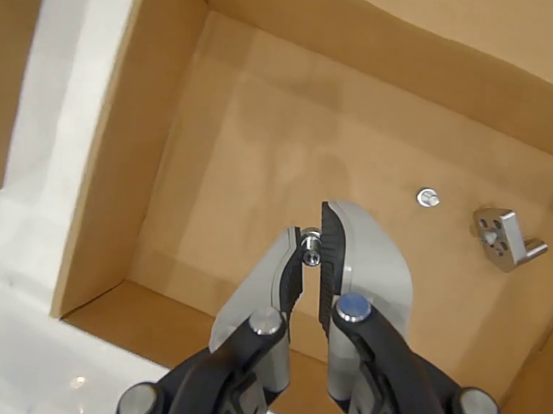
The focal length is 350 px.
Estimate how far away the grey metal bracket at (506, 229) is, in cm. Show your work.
True size ≈ 3.9 cm
Edges: (494, 207), (524, 263)
Size in the image = √((524 − 494)² + (263 − 207)²) = 64 px
Distance from the camera = focal length × true size / size in the image = 350 × 3.9 / 64 = 21.3 cm
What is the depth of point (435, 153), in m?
0.23
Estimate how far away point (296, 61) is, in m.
0.22
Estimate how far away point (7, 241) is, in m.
0.26
